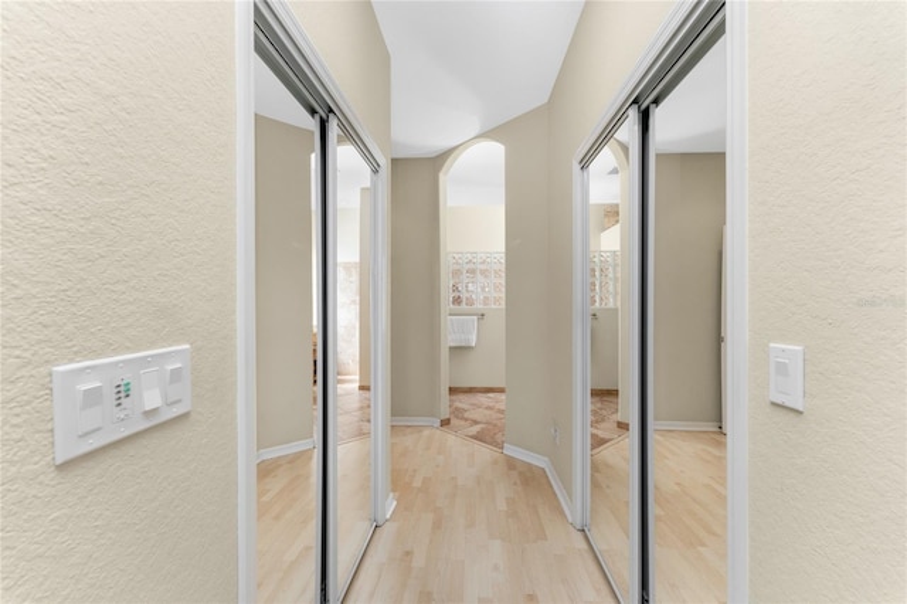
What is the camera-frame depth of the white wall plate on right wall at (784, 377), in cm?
75.3
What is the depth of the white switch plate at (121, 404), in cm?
59.4
